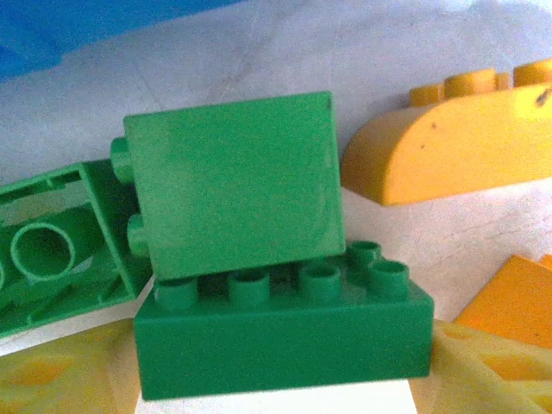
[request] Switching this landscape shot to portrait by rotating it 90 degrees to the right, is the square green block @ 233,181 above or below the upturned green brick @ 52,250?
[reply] Below.
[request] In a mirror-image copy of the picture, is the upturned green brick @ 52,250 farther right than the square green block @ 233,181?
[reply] Yes.
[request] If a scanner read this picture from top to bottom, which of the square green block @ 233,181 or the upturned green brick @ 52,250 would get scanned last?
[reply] The upturned green brick.
